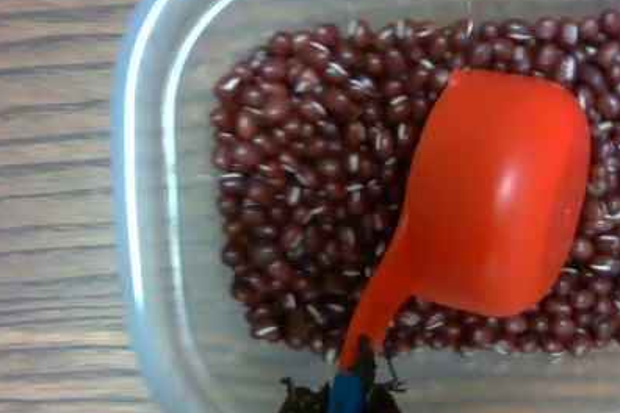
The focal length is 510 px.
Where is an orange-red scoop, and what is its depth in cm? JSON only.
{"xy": [476, 254], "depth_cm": 11.0}
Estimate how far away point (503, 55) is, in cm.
13.8
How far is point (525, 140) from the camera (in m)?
0.108
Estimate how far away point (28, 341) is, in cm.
16.3
